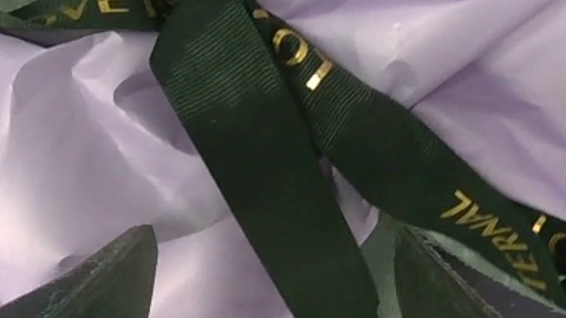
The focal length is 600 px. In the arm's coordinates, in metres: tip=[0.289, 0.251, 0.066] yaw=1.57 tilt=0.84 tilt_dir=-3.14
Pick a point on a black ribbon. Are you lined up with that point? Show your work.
Black ribbon: pixel (265, 107)
Going straight down, the gripper lands at: (274, 244)
Gap right in the image ≈ -0.001 m
Gap up in the image ≈ 0.033 m
Image right, in the arm's axes = (cos(yaw), sin(yaw)) = (cos(1.57), sin(1.57)) = (0.001, 1.000)
Image up, in the arm's axes = (-sin(yaw), cos(yaw)) = (-1.000, 0.001)
Move = gap right * image right + gap up * image up = -0.001 * (0.001, 1.000) + 0.033 * (-1.000, 0.001) = (-0.033, -0.001) m
New position = tip + move = (0.289, 0.251) + (-0.033, -0.001) = (0.256, 0.250) m
Length of the move = sqrt((-0.033)^2 + (-0.001)^2) = 0.033 m
Lined up (within 0.02 m)? 0.033 >= 0.02, so no
